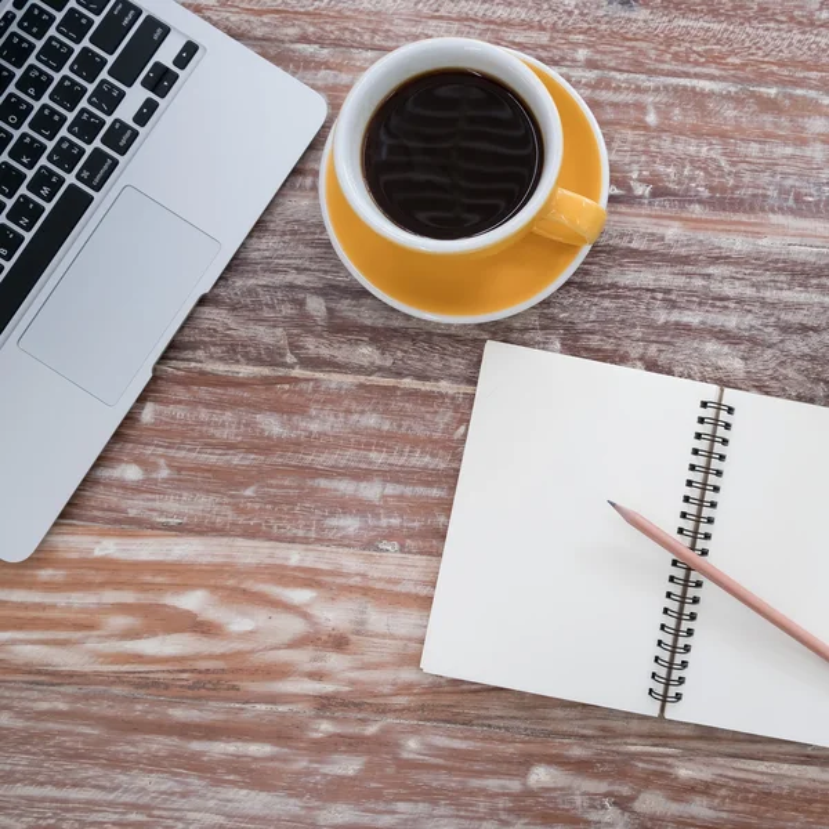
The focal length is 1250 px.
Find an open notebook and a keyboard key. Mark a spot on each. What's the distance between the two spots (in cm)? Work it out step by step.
Open notebook: pixel (618, 580), depth ≈ 69.8 cm
Keyboard key: pixel (138, 50), depth ≈ 67.1 cm
Gap across the image ≈ 38.8 cm
Depth gap = 69.8 − 67.1 = 2.7 cm
Total distance = √(gap across the image² + depth gap²) = √(38.8² + 2.7²) = 38.9 cm
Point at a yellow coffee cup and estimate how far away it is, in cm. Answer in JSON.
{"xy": [529, 90], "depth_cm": 61.2}
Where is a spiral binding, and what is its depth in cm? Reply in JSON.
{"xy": [695, 534], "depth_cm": 69.6}
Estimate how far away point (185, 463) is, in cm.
71.0
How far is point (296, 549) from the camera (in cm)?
70.9
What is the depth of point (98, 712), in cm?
71.0
